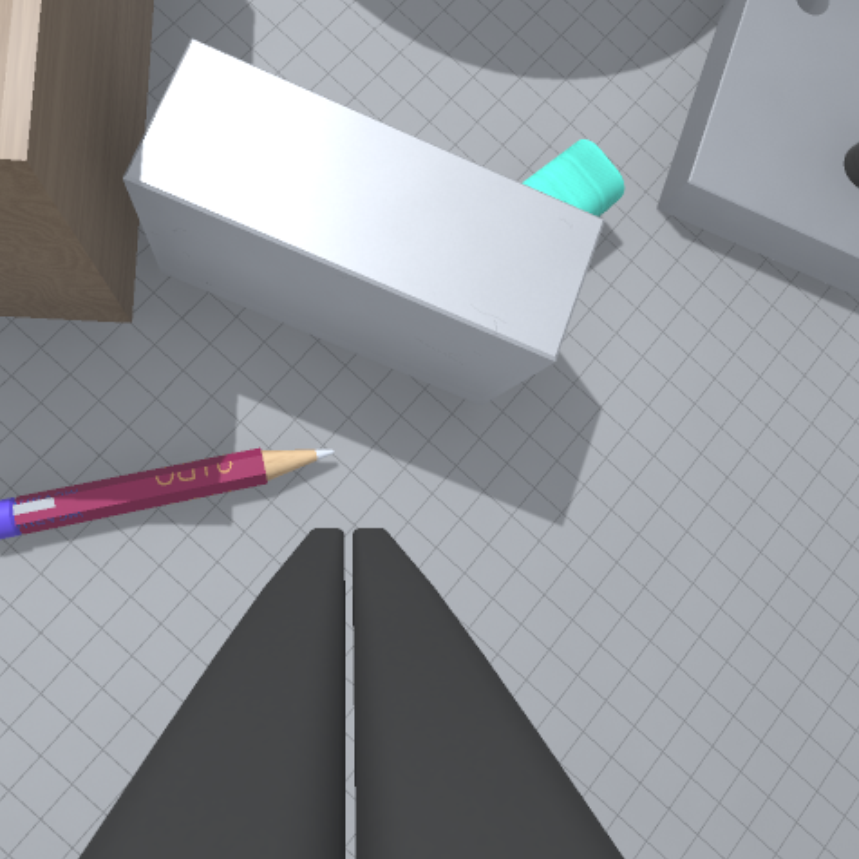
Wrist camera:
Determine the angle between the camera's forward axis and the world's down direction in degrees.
About 15 deg

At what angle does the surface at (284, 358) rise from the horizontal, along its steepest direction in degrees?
About 0 deg

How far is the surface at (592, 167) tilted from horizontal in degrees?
About 0 deg

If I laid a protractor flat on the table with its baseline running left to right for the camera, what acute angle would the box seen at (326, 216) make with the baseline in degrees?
About 21 deg

